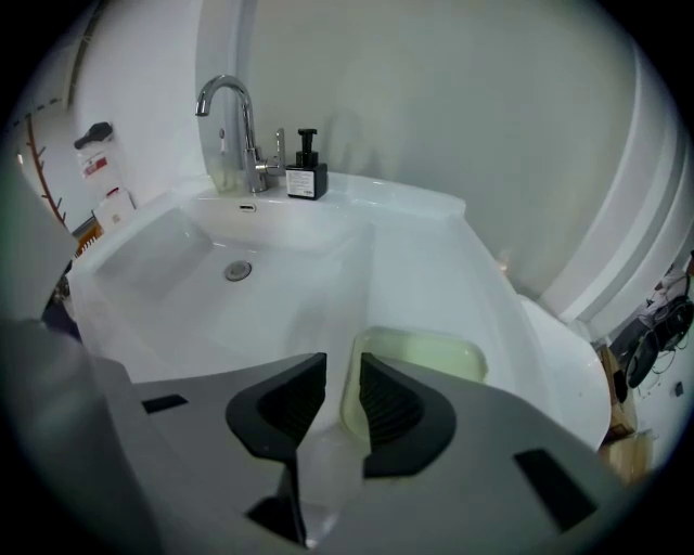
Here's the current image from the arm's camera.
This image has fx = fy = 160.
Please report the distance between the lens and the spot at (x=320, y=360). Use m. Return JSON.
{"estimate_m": 0.09}
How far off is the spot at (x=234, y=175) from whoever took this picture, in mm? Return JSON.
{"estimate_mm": 347}
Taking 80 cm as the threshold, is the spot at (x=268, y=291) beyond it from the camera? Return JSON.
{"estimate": false}
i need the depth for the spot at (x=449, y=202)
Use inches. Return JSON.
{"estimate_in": 13}
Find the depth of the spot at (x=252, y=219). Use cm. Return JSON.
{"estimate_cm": 36}
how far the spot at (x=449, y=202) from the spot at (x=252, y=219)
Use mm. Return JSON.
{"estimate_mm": 483}
